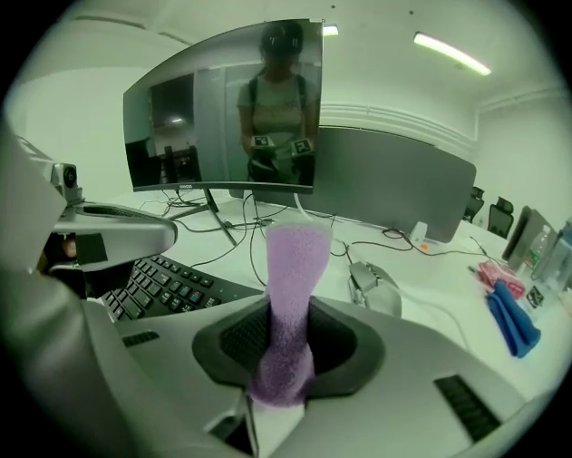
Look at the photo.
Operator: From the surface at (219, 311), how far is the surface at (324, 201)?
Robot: 37.4 cm
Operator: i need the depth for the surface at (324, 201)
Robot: 38.6 cm
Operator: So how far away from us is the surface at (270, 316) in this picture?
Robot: 9.7 cm
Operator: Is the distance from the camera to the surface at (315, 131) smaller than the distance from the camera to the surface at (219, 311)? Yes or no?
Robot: No
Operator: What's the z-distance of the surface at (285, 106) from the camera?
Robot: 19.3 cm
